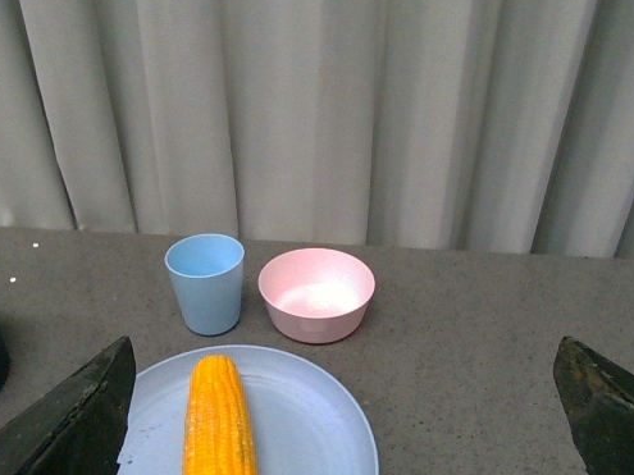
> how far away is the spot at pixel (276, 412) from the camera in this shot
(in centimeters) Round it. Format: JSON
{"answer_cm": 42}
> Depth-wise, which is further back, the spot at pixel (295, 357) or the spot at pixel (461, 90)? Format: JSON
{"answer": "spot at pixel (461, 90)"}
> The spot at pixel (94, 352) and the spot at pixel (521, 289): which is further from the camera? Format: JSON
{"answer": "spot at pixel (521, 289)"}
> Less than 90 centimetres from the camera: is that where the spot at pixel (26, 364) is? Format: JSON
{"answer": true}
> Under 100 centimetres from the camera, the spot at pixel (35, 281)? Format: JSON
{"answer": true}
